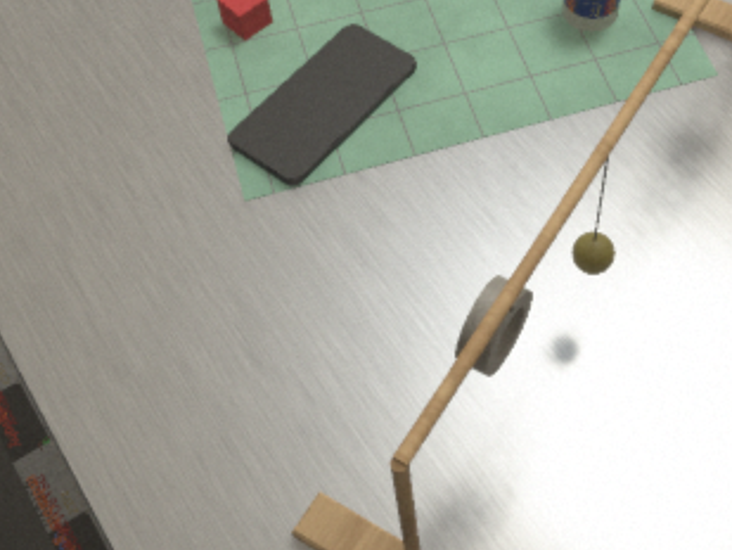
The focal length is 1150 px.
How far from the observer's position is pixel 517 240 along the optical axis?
2.680ft

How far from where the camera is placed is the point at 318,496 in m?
0.721

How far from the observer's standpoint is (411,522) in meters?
0.595

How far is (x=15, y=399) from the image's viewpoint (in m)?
1.657

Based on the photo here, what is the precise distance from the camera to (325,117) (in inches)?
34.49

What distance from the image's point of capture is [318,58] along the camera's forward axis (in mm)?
907

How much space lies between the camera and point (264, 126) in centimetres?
87.6

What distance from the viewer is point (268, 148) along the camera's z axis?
865mm
